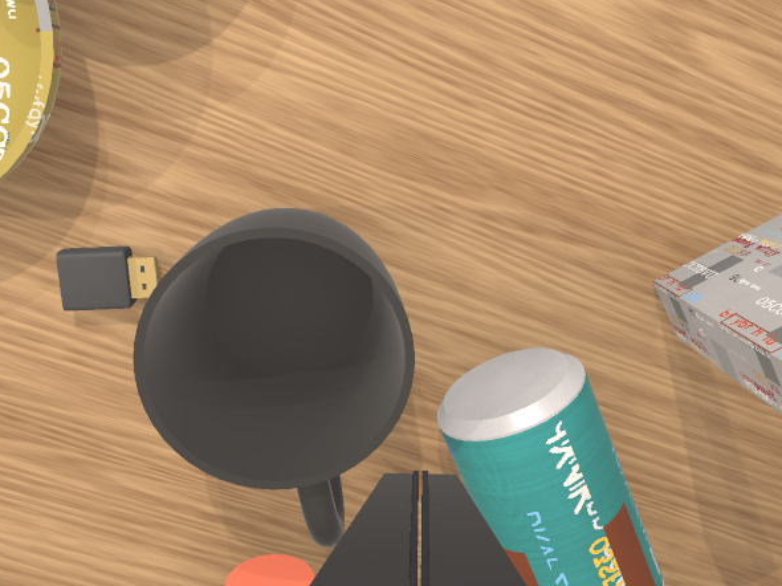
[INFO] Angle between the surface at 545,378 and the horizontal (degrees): 90 deg
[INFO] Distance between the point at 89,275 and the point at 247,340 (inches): 2.2 inches
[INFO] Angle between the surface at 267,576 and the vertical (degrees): 0 deg
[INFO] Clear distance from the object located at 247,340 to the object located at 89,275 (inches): 0.5 inches
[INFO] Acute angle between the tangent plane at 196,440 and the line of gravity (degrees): 0 deg
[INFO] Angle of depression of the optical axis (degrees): 74 deg
